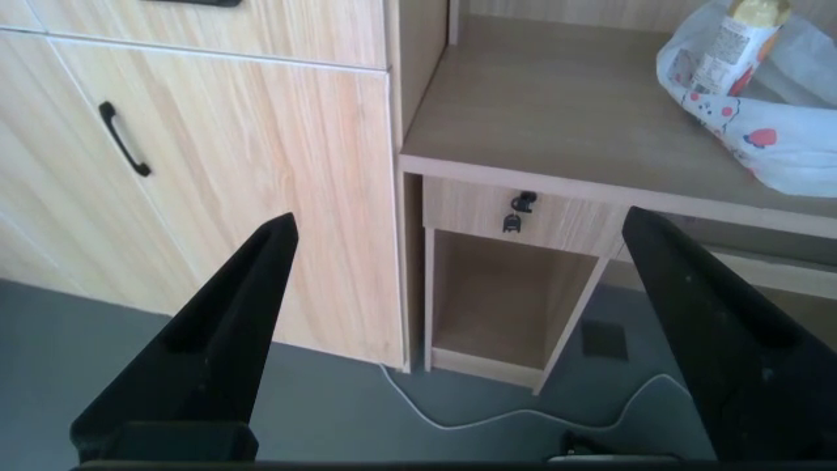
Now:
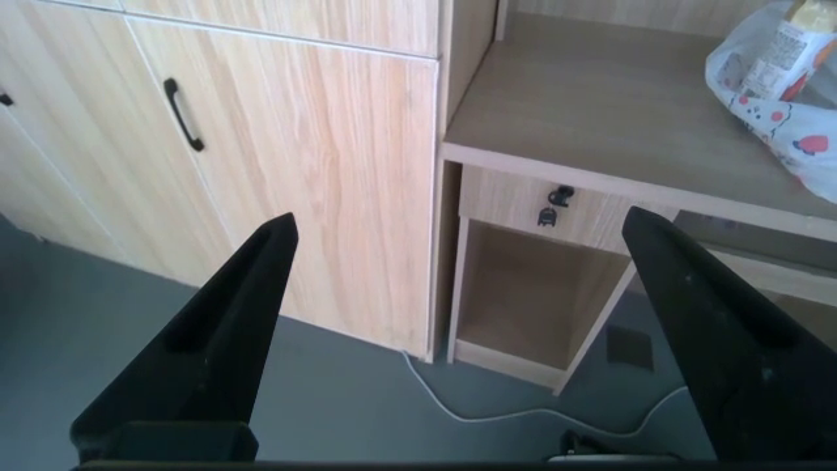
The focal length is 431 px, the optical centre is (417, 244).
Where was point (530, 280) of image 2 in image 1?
[502, 281]
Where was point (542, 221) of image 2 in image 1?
[507, 228]
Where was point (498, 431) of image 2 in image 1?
[481, 436]
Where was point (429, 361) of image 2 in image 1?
[407, 371]
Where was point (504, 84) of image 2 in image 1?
[460, 90]
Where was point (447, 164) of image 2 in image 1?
[407, 176]
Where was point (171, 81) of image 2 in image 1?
[108, 105]
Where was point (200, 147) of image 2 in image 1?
[146, 172]
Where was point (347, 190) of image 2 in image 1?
[306, 207]
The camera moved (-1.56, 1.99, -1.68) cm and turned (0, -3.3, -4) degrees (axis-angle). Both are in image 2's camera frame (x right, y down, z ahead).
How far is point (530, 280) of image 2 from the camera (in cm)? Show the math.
In image 1: (502, 281)
Lens distortion: small
Without the rotation = (502, 281) rotated by (0, 3.3, 4) degrees = (525, 288)
Parallax in y = 288 - 280 = 8 px, too small to triangulate
Estimated depth ≈ 111.0 cm
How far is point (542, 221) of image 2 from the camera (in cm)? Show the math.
In image 1: (507, 228)
Lens distortion: small
Without the rotation = (507, 228) rotated by (0, 3.3, 4) degrees = (534, 235)
Parallax in y = 235 - 221 = 14 px
Pixels from centre = 235 - 244 = -9 px
Depth = (focal length × move down - pixels from centre × move ahead) / parallax = (431 × 1.99 - (-9) × (-1.68)) / 14 = (857.69 - 15.12) / 14 = 842.57 / 14 = 60.2 cm
